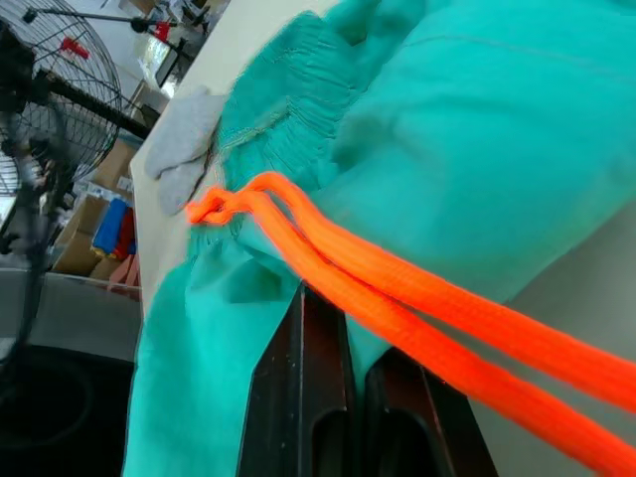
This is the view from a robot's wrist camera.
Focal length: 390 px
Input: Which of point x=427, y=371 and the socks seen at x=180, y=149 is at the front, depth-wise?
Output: point x=427, y=371
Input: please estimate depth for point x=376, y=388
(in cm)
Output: 5.7 centimetres
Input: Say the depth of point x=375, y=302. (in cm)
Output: 6.1 centimetres
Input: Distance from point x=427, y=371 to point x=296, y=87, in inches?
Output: 4.8 inches
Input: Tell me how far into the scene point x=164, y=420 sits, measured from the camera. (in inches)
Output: 4.0 inches
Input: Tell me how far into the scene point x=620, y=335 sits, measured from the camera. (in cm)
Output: 8.5 centimetres
